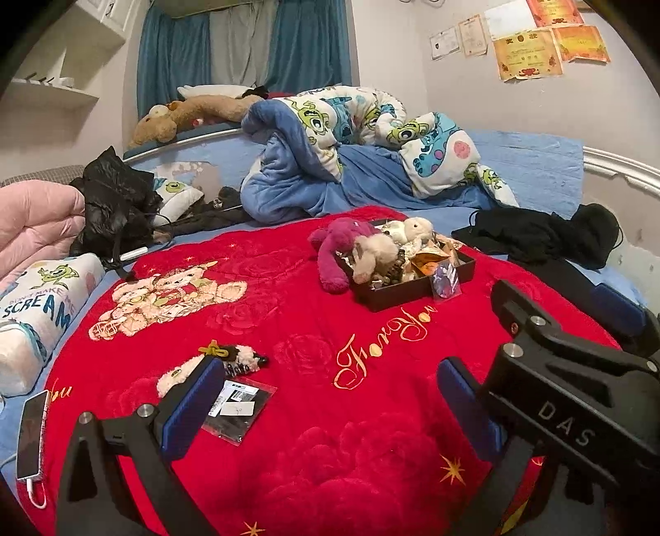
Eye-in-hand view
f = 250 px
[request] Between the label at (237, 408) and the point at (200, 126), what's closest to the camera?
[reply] The label at (237, 408) is nearer.
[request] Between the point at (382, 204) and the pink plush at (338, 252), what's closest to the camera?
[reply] The pink plush at (338, 252) is nearer.
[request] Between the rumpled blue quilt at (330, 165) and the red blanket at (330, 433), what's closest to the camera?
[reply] The red blanket is nearer.
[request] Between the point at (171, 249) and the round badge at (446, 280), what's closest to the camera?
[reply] The round badge at (446, 280) is nearer.
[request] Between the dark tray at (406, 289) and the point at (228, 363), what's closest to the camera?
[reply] The point at (228, 363) is nearer.
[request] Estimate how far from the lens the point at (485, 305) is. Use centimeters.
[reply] The depth is 32.8 centimeters.
